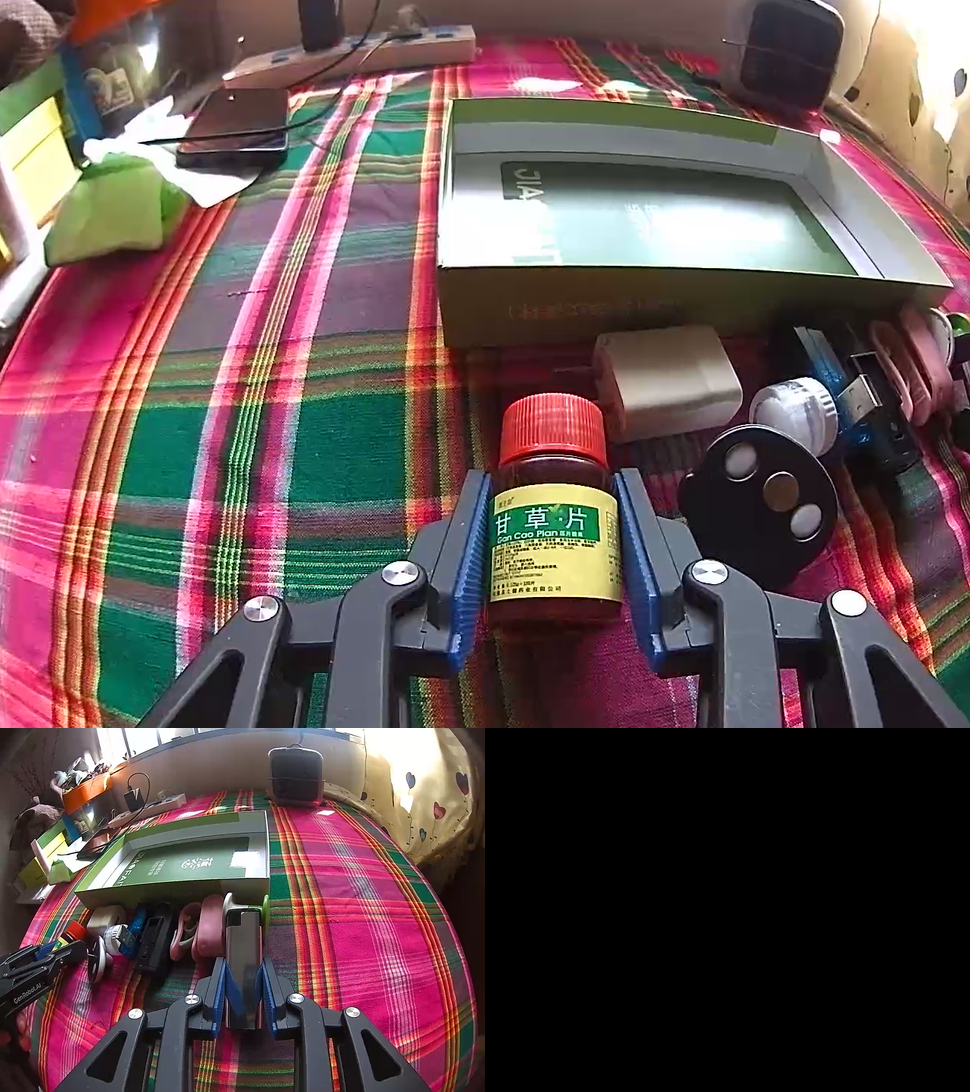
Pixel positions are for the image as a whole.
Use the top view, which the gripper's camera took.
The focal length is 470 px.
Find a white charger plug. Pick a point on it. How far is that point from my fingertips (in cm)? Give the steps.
Where the fingertips would meet: pixel (548, 485), depth ~ 13.1 cm
White charger plug: pixel (665, 386), depth ~ 13.4 cm
Forward = object depth - fingertip depth = 13.4 - 13.1 = 0.3 cm
Right of the fingertips ~ 3.4 cm
Down from the fingertips ~ -2.8 cm
Distance = sqrt(forward**2 + right**2 + down**2) = sqrt(0.3**2 + 3.4**2 + (-2.8)**2) = 4.4 cm
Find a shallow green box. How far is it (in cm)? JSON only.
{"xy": [466, 212], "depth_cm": 20.8}
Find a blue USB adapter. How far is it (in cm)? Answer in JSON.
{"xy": [867, 394], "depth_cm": 12.3}
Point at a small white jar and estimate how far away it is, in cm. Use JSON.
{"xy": [794, 408], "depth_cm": 12.8}
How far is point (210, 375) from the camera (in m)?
0.143
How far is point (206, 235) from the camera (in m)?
0.193
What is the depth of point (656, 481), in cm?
13.7
